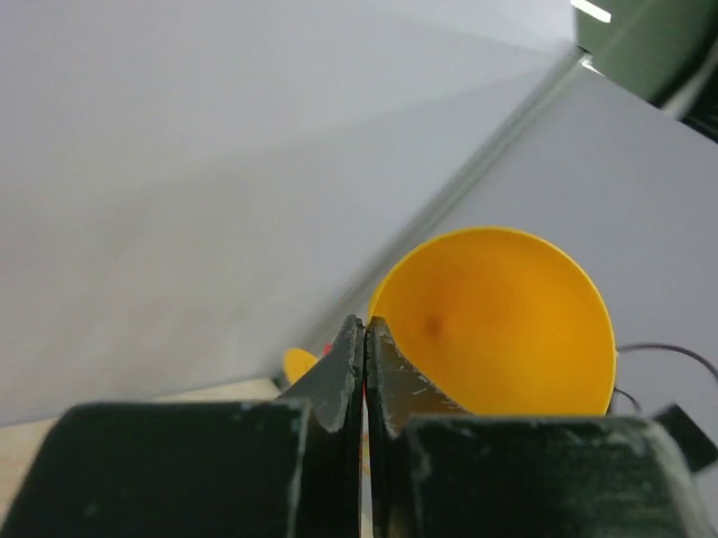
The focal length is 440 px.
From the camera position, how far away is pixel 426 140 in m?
0.76

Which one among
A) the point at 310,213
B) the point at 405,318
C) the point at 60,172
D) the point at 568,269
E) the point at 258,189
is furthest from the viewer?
the point at 310,213

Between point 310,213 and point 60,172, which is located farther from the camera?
point 310,213

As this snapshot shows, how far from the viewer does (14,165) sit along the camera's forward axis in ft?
1.17

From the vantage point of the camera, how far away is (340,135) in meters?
0.60

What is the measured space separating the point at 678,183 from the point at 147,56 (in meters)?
0.82

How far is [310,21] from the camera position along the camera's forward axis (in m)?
0.44

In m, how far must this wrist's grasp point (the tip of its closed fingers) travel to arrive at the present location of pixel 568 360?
0.07

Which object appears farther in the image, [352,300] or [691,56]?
[691,56]

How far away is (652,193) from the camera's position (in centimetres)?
76.1

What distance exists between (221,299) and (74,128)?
378mm

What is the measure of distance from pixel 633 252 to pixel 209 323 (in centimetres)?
74.3

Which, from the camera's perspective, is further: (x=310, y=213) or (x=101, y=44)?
(x=310, y=213)

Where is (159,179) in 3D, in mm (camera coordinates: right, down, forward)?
(-217, -95, 462)

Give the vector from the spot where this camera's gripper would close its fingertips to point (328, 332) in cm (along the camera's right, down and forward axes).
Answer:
(-8.6, 12.5, 86.5)

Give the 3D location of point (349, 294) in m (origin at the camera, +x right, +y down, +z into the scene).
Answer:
(-0.035, 0.055, 0.997)

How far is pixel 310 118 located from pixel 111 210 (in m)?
0.25

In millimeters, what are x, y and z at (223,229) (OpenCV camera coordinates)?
(-189, -54, 587)

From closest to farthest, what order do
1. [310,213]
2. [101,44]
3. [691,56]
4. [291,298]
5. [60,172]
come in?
1. [101,44]
2. [60,172]
3. [310,213]
4. [291,298]
5. [691,56]

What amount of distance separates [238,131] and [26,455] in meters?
0.47

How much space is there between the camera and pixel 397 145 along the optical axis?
28.04 inches

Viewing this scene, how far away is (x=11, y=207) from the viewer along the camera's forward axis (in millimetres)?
381

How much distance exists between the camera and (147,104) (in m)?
0.39

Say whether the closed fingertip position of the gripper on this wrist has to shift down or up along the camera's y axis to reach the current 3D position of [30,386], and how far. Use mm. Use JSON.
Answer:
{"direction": "down", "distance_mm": 130}

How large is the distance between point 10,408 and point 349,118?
57.2cm

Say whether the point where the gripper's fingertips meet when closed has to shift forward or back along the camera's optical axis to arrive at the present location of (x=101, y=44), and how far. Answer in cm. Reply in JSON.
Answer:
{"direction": "forward", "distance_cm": 18.5}

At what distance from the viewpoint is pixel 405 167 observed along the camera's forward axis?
78.0cm
